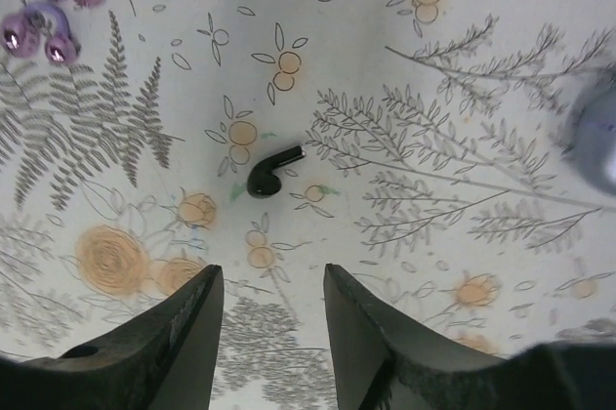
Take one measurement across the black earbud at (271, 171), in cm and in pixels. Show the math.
Actual size ≈ 2.8 cm
Edges: (253, 197), (289, 148)
Size in the image = √((289 − 253)² + (197 − 148)²) = 61 px
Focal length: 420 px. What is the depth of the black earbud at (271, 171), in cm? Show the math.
Depth = focal length × actual size ÷ size in the image = 420 × 2.8 ÷ 61 = 19.3 cm
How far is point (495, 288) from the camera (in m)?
0.20
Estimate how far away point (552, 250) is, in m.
0.19
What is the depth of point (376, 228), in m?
0.20
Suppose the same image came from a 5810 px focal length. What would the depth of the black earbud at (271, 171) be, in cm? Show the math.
Depth = focal length × actual size ÷ size in the image = 5810 × 2.8 ÷ 61 = 266.7 cm
